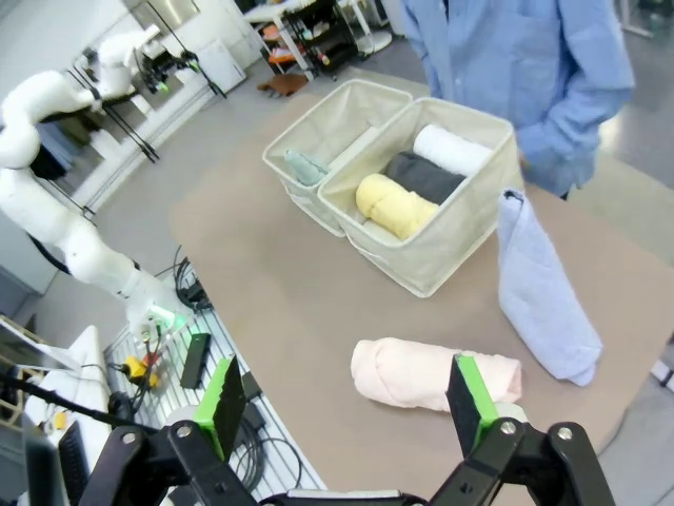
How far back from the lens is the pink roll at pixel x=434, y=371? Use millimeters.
453 millimeters
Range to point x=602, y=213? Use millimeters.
1418 millimeters
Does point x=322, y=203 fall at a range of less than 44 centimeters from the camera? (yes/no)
No
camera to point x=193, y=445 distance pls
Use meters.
0.086 meters
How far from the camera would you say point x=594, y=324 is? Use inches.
17.9 inches
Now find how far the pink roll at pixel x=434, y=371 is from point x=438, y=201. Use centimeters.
28.0 centimeters
